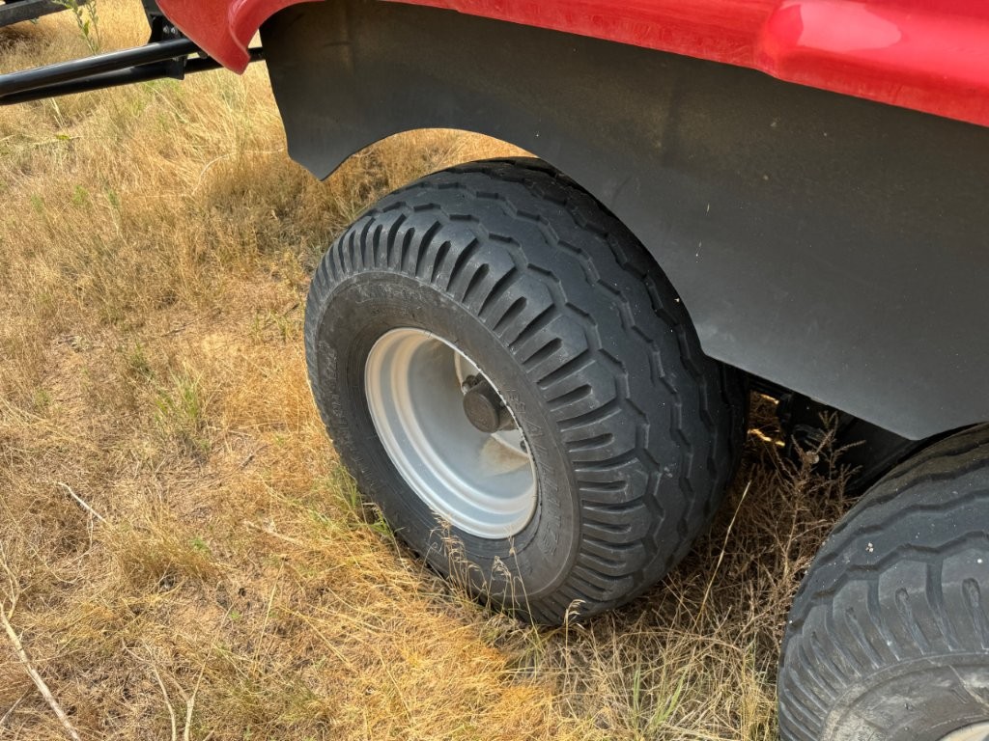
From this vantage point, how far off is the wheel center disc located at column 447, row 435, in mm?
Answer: Around 2452 mm.
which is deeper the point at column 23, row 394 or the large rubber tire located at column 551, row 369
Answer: The point at column 23, row 394 is more distant.
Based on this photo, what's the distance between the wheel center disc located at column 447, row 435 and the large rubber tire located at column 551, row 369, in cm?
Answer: The distance is about 54.5 cm.
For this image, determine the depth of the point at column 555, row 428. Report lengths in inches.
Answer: Looks like 77.9 in.
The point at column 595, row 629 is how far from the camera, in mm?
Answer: I'd say 2318 mm.
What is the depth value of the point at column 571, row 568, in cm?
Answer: Around 210.5 cm.
